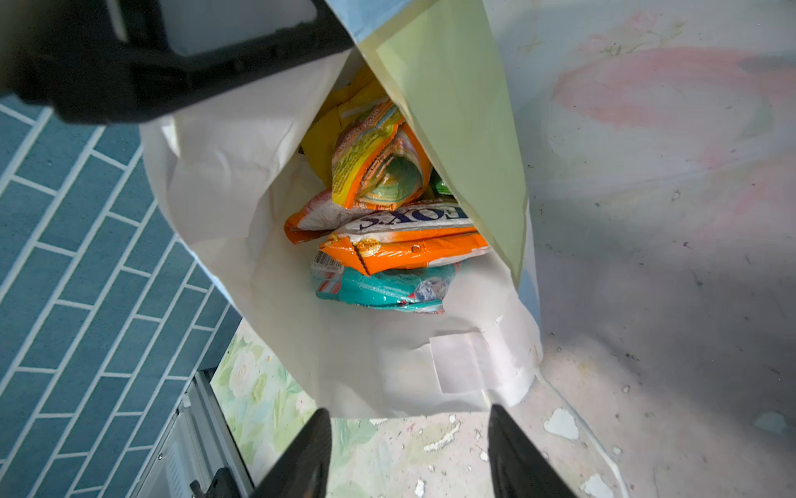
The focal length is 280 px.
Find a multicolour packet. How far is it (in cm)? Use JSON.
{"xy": [424, 234], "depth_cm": 16.2}
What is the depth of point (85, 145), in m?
0.357
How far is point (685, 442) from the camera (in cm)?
16.2
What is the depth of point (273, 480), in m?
0.065
